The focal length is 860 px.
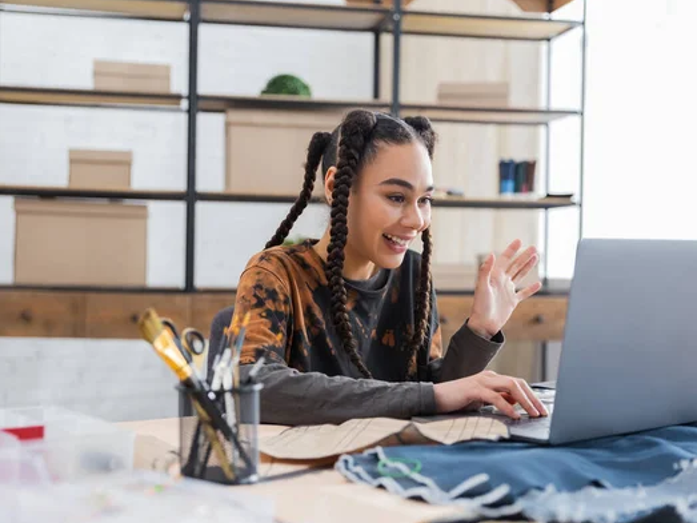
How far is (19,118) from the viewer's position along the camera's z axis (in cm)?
367

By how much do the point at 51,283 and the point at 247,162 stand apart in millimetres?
845

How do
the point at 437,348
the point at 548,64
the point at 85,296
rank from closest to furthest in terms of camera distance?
the point at 437,348, the point at 85,296, the point at 548,64

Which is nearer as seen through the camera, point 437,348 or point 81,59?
point 437,348

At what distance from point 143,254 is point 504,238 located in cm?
167

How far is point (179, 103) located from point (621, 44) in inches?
70.0

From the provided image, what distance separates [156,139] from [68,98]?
581 mm

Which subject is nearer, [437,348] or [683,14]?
[437,348]

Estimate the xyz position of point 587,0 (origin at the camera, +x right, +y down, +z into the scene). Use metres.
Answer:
(0.99, -1.08, 3.59)

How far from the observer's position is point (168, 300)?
10.1 ft

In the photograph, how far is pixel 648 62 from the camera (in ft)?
10.9

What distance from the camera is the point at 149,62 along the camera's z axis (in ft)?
12.6

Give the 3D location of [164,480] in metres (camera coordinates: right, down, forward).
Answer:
(-0.14, 0.17, 0.66)

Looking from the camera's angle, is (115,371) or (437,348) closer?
(437,348)

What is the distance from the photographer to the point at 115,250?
3.15 metres

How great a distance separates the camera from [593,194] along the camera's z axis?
143 inches

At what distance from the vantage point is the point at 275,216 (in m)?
4.00

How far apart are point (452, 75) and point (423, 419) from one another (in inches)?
124

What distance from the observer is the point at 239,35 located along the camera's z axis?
3959mm

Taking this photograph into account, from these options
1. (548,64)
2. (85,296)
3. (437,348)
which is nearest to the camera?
(437,348)

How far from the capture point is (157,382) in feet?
12.8

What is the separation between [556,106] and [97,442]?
3449mm

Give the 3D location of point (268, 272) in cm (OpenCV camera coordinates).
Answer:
(-13, 2, 140)
